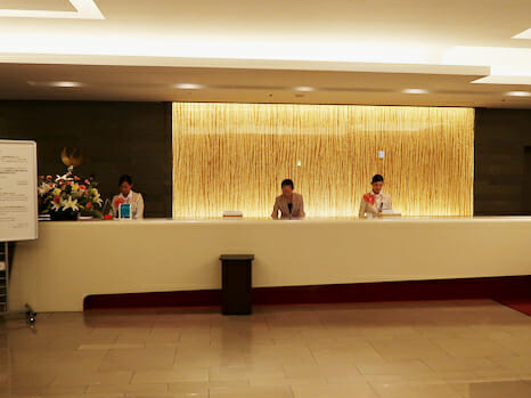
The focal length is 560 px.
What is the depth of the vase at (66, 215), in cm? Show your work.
Edges: (50, 214), (78, 214)
True size ≈ 35.0 cm
Size in pixels = 78 - 50 = 28 px
Distance = focal length · true size / size in pixels = 560 · 35.0 / 28 = 700.0 cm
